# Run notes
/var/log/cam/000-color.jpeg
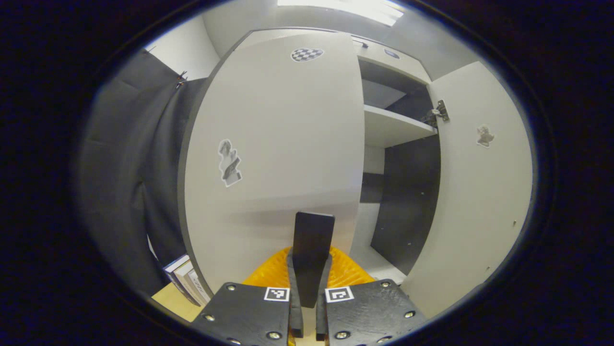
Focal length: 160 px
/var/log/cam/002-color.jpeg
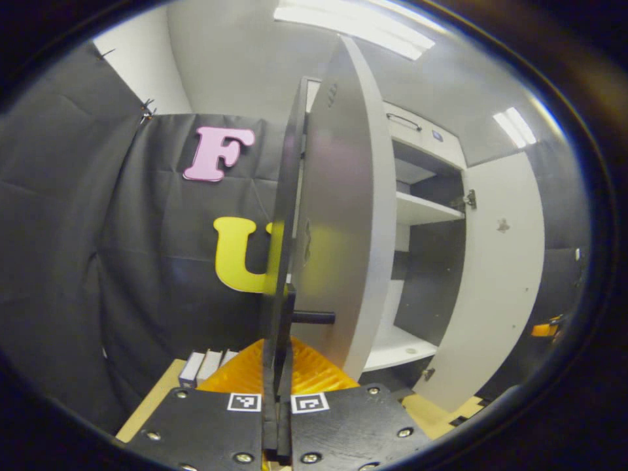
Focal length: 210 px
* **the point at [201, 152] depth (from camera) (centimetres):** 81
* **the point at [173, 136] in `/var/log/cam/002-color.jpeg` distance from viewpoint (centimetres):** 75
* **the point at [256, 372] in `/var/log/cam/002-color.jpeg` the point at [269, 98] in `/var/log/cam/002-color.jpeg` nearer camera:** point at [256, 372] in `/var/log/cam/002-color.jpeg`
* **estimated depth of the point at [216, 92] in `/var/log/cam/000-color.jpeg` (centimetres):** 15
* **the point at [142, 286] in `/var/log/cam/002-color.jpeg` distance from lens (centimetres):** 62
